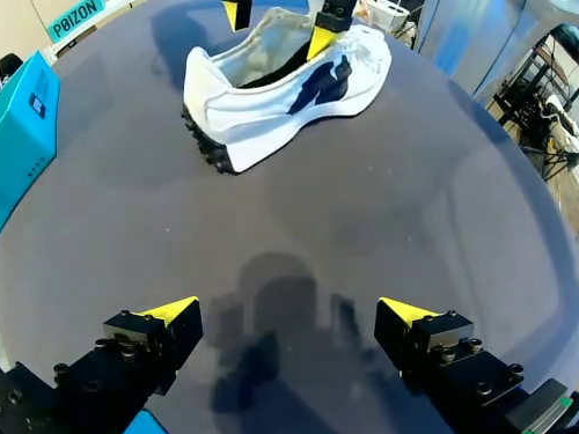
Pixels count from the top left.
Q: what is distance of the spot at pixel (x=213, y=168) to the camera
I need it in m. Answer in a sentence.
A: The spot at pixel (x=213, y=168) has a depth from the camera of 0.250 metres.
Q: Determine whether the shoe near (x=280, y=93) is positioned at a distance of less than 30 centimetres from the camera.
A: yes
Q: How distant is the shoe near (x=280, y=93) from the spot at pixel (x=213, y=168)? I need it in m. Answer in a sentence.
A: The direct distance between the spot at pixel (x=213, y=168) and the shoe near (x=280, y=93) works out to 0.110 metres.
